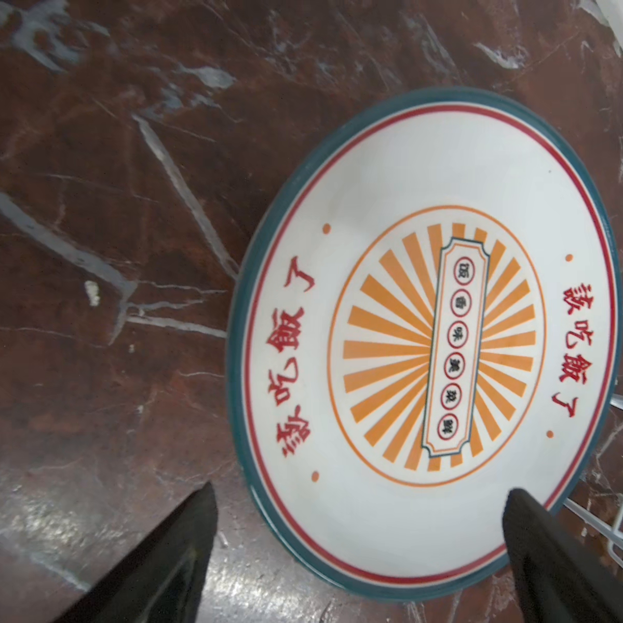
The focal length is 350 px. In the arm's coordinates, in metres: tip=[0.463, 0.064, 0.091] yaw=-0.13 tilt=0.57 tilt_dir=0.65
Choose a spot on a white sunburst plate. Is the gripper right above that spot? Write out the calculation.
White sunburst plate: pixel (421, 355)
Where the gripper would land: (311, 440)
Error right in the image ≈ 0.054 m
Error up in the image ≈ 0.026 m
Image right, in the arm's axes = (cos(yaw), sin(yaw)) = (cos(-0.13), sin(-0.13)) = (0.992, -0.130)
Image up, in the arm's axes = (-sin(yaw), cos(yaw)) = (0.130, 0.992)
Move = error right * image right + error up * image up = 0.054 * (0.992, -0.130) + 0.026 * (0.130, 0.992) = (0.057, 0.019) m
Goal = tip + move = (0.463, 0.064) + (0.057, 0.019) = (0.520, 0.083) m
Length of the move = sqrt(0.057^2 + 0.019^2) = 0.060 m
Lined up (within 0.02 m)? 0.060 >= 0.02, so no
